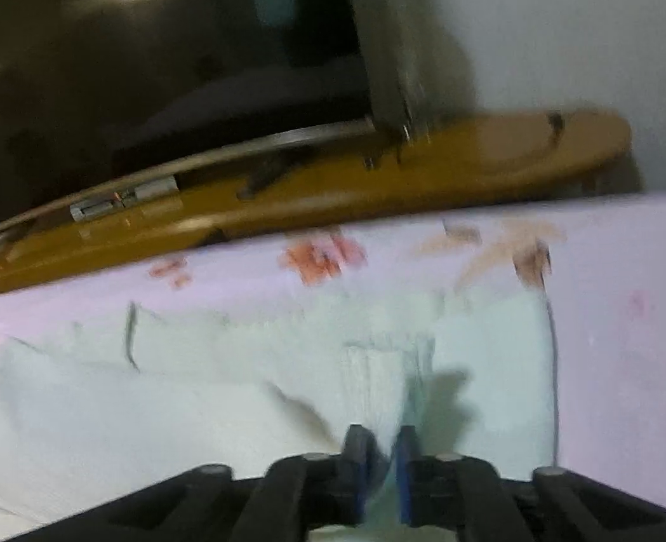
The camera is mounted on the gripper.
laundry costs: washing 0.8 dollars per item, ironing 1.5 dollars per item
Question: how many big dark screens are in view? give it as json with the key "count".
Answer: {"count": 1}

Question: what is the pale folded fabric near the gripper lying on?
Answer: it's lying on a pale pinkish-lilac surface with a floral print.

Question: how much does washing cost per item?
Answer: washing costs 0.8 dollars per item.

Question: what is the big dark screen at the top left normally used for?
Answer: it's normally used for watching shows or videos.

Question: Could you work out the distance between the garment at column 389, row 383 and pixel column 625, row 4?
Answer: 1055 millimeters.

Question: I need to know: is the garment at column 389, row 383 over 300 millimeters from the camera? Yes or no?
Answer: No.

